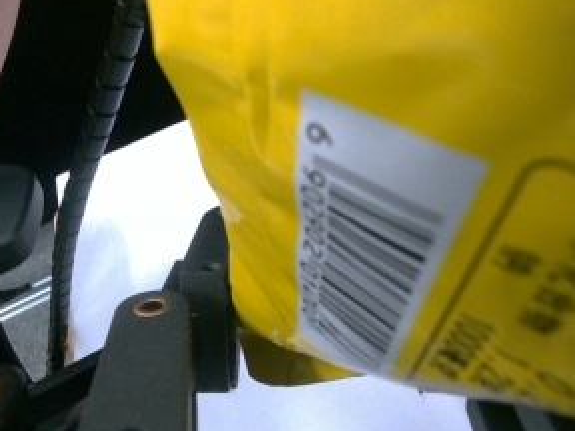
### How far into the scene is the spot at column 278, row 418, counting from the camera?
19.7 centimeters

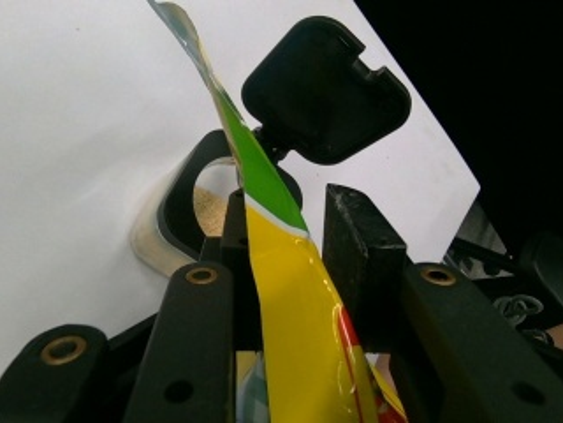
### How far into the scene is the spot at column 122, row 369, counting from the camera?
6.6 centimeters

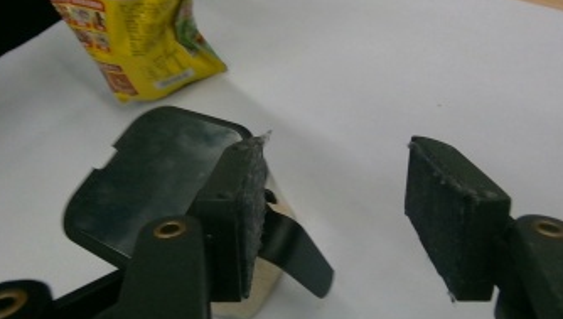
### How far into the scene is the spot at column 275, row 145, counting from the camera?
26.7 centimeters

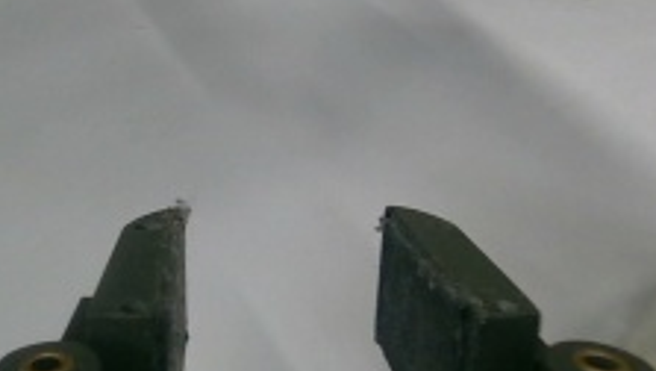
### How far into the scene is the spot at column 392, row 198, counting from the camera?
19.6 centimeters

